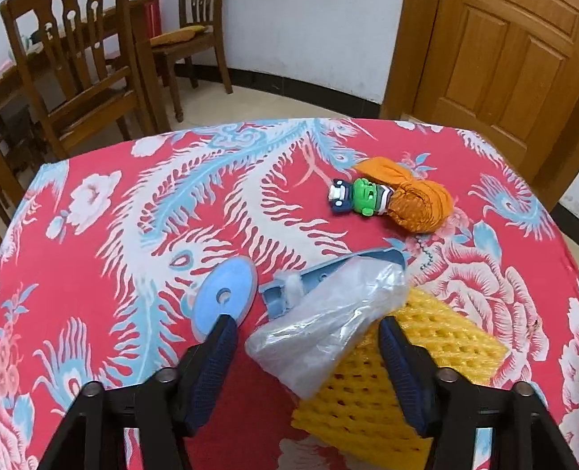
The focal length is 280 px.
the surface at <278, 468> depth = 0.091 metres
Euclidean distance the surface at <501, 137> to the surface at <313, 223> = 1.459 metres
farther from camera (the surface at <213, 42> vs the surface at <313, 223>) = the surface at <213, 42>
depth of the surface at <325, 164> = 0.213 metres
